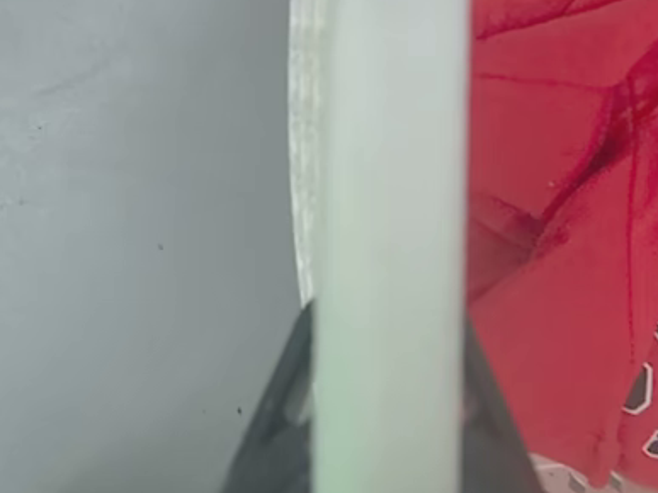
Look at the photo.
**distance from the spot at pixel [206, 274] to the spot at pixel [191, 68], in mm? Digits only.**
113

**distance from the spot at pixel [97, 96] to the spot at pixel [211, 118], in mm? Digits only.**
59

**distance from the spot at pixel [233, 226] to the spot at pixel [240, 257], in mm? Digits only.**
18

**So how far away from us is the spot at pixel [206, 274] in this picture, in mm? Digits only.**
474

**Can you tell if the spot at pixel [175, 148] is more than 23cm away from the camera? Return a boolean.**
True

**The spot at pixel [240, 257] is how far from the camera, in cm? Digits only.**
47.4

